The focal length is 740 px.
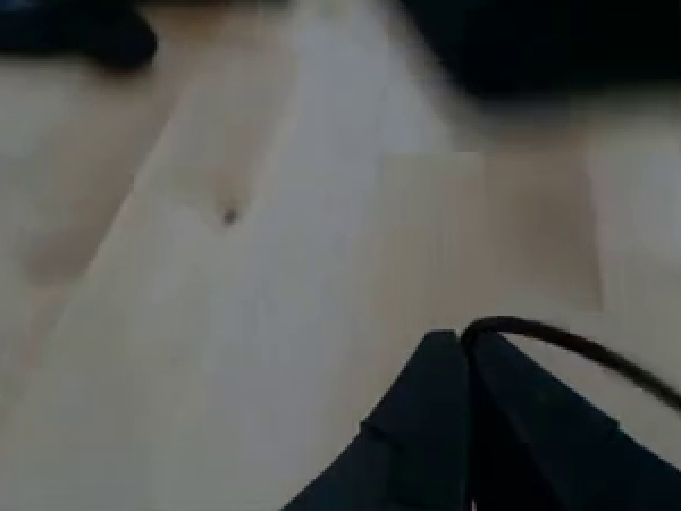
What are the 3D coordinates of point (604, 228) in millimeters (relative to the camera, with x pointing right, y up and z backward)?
(101, 10, -275)

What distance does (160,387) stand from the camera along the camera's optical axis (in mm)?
216

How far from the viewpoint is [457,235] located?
0.875 feet

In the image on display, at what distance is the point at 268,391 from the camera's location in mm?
218

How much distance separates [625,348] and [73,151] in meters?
0.21

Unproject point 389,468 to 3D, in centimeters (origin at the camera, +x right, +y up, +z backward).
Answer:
(0.4, -1.9, -6.6)

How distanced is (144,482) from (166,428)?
0.02 metres

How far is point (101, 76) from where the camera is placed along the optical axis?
318 mm

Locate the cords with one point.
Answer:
(645, 378)

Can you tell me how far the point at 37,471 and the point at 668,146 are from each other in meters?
0.27

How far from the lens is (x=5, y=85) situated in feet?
1.01

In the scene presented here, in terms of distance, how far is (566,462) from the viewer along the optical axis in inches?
2.61

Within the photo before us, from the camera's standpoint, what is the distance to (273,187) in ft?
0.91

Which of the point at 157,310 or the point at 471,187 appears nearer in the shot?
the point at 157,310

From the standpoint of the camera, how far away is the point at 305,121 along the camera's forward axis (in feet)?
1.00

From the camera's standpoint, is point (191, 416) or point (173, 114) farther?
point (173, 114)

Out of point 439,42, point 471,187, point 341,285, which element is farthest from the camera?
point 471,187

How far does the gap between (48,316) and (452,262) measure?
0.13m
